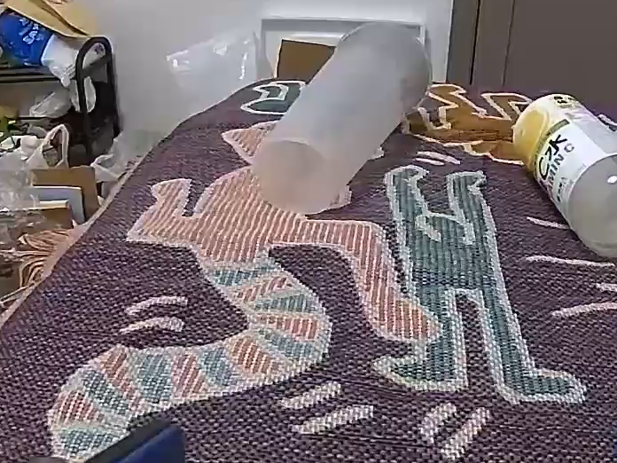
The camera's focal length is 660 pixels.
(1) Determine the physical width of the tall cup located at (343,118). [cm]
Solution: roughly 6.6 cm
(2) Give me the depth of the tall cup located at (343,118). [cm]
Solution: roughly 41.0 cm
